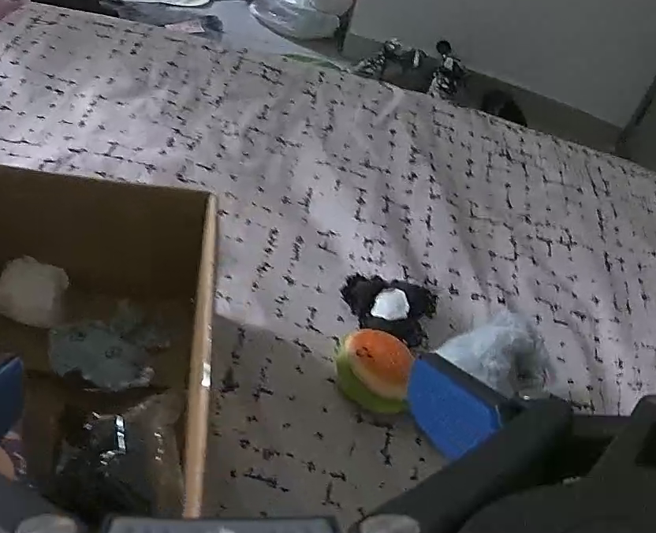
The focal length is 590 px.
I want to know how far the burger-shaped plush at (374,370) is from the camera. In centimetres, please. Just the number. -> 33.7
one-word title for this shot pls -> Sorting
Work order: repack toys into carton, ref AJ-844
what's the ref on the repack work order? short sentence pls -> The work order ref is AJ-844.
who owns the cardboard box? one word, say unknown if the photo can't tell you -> Unknown
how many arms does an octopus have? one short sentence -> An octopus has eight arms.
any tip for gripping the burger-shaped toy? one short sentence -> Close the jaws gently around its sides and stop once it's held, in case it's soft.
